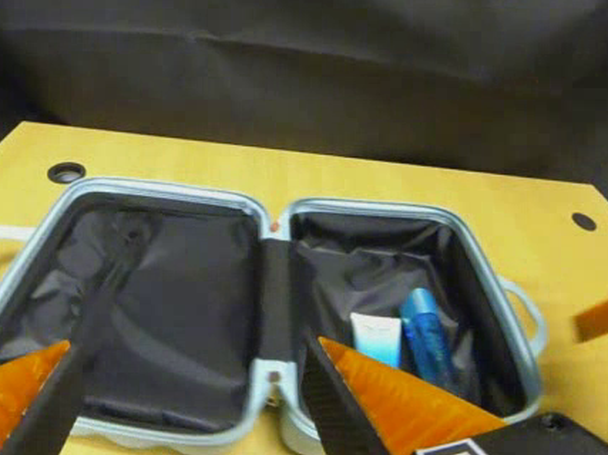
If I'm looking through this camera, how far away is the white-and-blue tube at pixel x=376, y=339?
approx. 42.4 centimetres
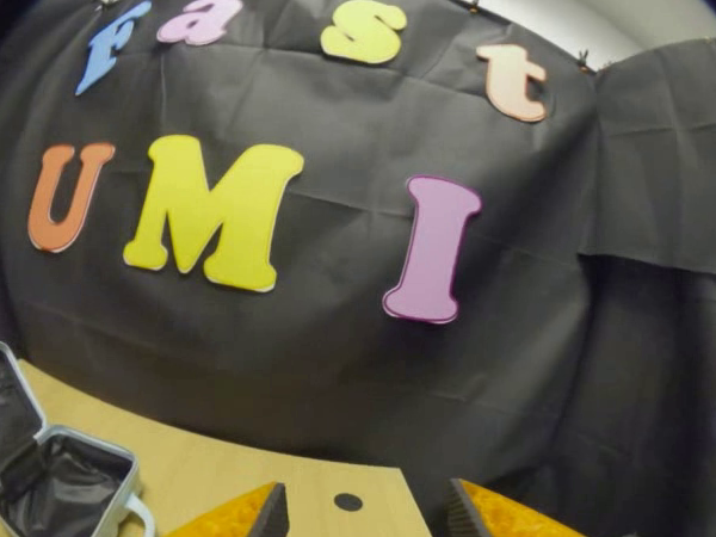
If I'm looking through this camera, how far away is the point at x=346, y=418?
approx. 76.0 centimetres
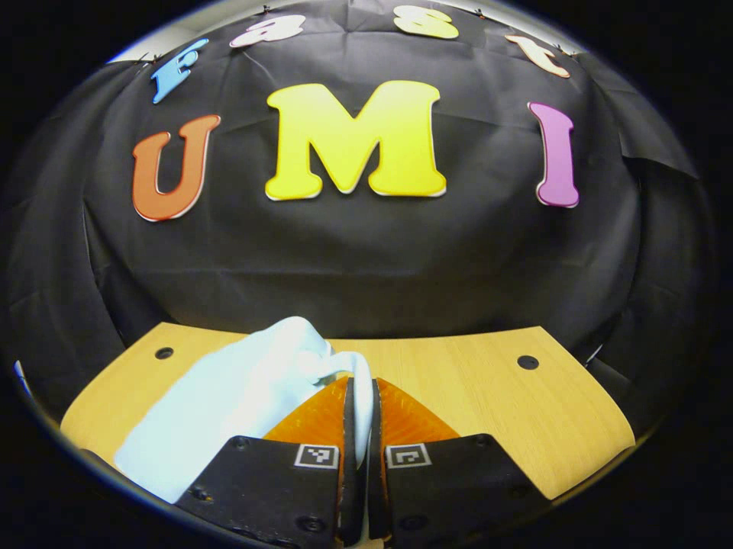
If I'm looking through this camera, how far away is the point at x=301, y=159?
approx. 38.9 centimetres
